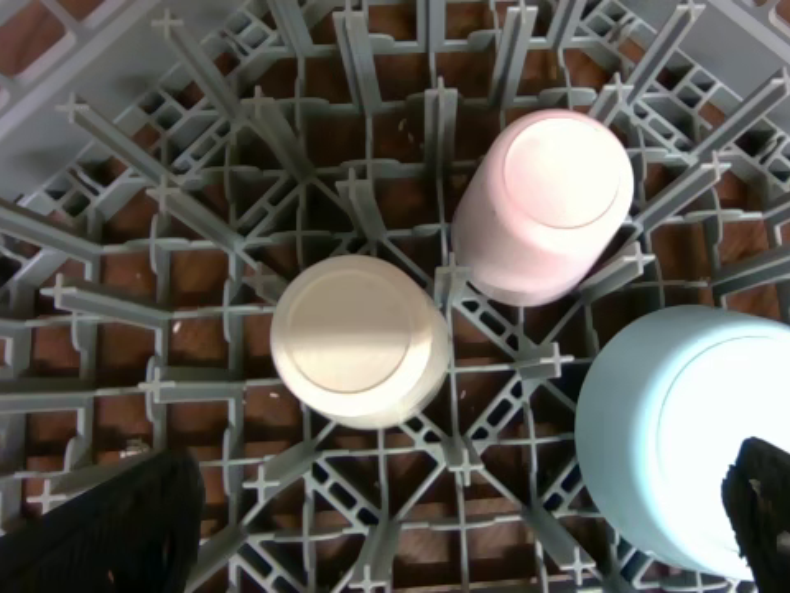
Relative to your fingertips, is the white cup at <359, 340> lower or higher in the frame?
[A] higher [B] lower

A

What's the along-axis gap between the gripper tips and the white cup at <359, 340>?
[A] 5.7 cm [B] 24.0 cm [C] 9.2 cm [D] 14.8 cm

C

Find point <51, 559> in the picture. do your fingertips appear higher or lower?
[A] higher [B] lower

A

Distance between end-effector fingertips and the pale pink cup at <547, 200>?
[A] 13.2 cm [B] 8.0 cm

A

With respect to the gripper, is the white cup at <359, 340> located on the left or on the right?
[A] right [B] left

B

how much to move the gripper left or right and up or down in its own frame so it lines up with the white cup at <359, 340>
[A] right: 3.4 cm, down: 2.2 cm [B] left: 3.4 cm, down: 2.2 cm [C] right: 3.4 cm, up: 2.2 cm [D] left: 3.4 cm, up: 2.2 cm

B

